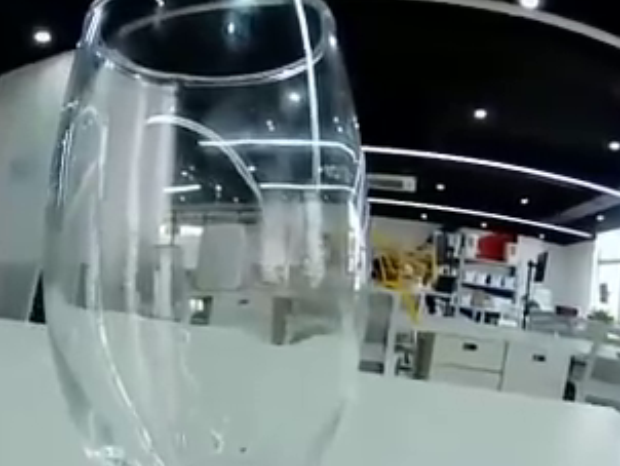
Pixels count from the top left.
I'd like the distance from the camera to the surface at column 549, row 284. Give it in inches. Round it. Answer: 209in, roughly.
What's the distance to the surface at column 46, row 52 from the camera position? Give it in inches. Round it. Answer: Its depth is about 101in.
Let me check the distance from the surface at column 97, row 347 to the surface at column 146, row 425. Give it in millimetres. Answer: The distance is about 17mm.
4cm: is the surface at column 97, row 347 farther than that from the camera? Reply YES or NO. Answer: YES
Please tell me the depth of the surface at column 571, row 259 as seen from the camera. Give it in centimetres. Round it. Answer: About 528cm.
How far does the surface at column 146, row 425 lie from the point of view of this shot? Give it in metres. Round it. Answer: It's roughly 0.07m from the lens.
